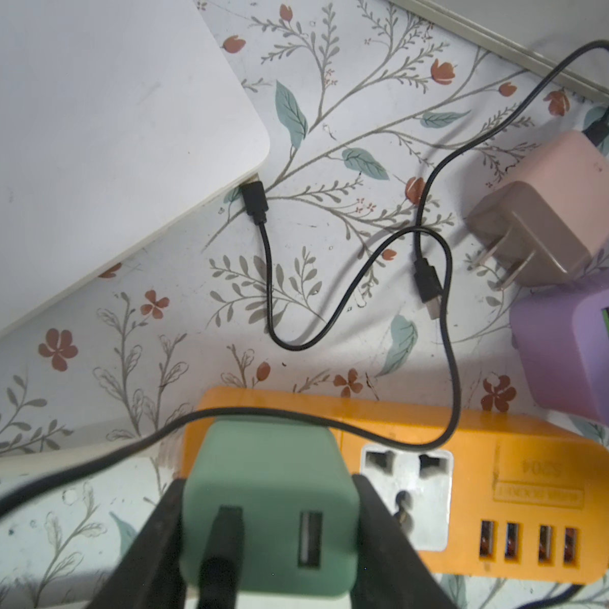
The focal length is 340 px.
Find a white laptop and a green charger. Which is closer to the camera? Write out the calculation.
White laptop: pixel (25, 132), depth ≈ 13.1 cm
Green charger: pixel (272, 470), depth ≈ 8.1 cm
Comparison: 8.1 < 13.1
Closer: green charger
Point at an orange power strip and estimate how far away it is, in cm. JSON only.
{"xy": [532, 478], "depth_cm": 11.6}
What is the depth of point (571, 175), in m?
0.127
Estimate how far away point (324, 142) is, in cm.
14.7
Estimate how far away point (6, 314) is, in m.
0.130
